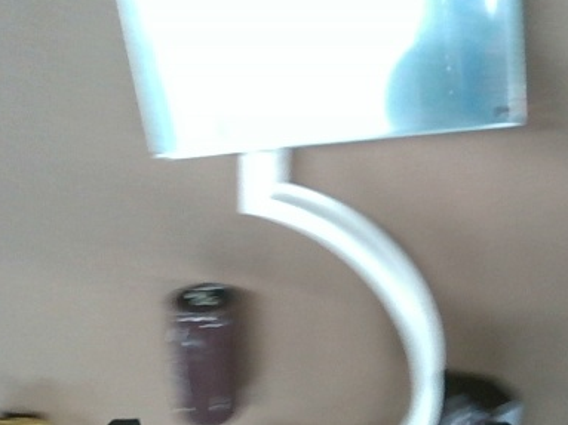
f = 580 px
Q1. What distance separates the white curved bracket at (420, 332) from the camera? In inches, please. Tell me briefly.
A1. Looks like 8.8 inches.

Q2. Work out how far the capacitor at (205, 354) is from the camera's viewpoint. In inches, please. Tell me briefly.
A2. About 10.2 inches.

Q3. Does the camera see the surface at (251, 157) from a shorter distance than the metal plate at (313, 8)?
A3. no

Q4. how far is it the metal plate at (313, 8) to the capacitor at (205, 354)
In inches, please. Tell me briefly.
A4. That's roughly 6.1 inches.

Q5. Give me the depth of the surface at (415, 83). In inches, please. Tell me briefly.
A5. About 7.1 inches from the camera.

